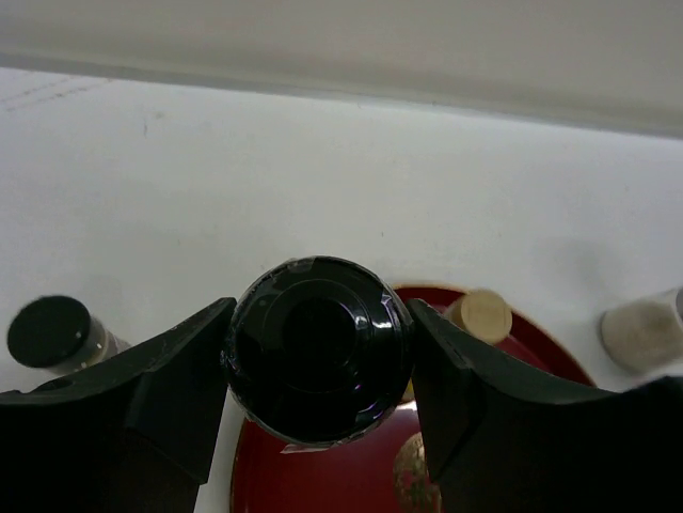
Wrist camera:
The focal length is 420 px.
[request] Going by depth from the camera, is the spot at pixel x=131, y=410 the nearer one relative to the spot at pixel x=72, y=339? (Y/N)
[reply] Y
[request] Distance of the spot at pixel x=437, y=322 relative to the spot at pixel x=72, y=339? Measure in metres. A rough figure will do. Number only.
[reply] 0.20
[request] The spot at pixel x=117, y=27 vs the spot at pixel x=421, y=286: is the first one nearer the camera? (Y/N)
[reply] N
[request] What's the extra depth of the spot at pixel x=676, y=215 beyond the spot at pixel x=437, y=322? Measure in metres. A rough figure will do. Number only.
[reply] 0.35
[request] Not the pixel distance, the real one: how far is the spot at pixel x=445, y=56 from the spot at pixel x=676, y=215? Measure in metres. A rough figure will do. Number only.
[reply] 0.32
[request] So how far is the spot at pixel x=421, y=286 from the spot at pixel x=117, y=27? Measure in metres. A rough figure will do. Number only.
[reply] 0.39
[request] how far away is the spot at pixel x=445, y=56 from the camera in this shot
Measure in metres. A rough figure will do. Number only.
[reply] 0.44
